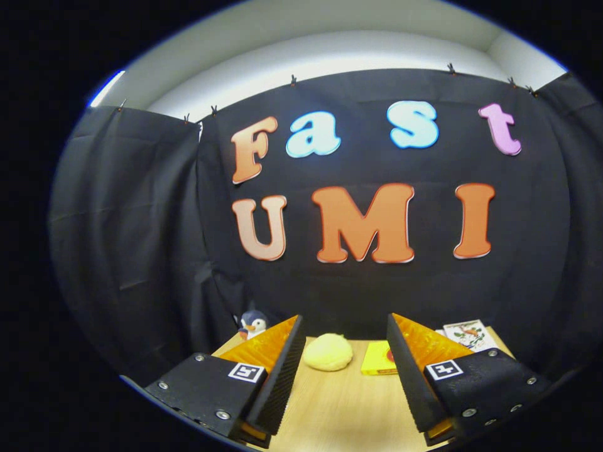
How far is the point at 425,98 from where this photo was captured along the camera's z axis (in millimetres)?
562

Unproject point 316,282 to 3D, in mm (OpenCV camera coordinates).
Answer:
(54, 264, 819)

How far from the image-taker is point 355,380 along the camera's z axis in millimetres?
458

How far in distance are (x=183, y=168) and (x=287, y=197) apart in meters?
0.766

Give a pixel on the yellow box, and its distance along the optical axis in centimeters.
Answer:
(380, 359), 49.2 centimeters

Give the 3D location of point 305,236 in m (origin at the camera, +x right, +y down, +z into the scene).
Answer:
(0.015, 0.050, 0.822)

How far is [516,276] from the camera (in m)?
0.439

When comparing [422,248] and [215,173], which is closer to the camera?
[422,248]

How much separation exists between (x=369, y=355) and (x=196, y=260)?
98.9 centimetres

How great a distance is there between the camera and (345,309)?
0.766 meters

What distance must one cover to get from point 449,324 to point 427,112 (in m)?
0.937

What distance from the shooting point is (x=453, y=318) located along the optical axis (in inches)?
22.22

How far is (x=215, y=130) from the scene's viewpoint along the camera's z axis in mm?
1100

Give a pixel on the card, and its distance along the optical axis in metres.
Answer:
[469,334], 0.418 metres

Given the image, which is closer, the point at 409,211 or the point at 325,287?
the point at 409,211

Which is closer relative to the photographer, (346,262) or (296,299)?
(346,262)

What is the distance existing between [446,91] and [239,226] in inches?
46.63

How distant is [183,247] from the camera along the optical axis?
1004 millimetres

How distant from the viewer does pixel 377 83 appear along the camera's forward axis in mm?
647
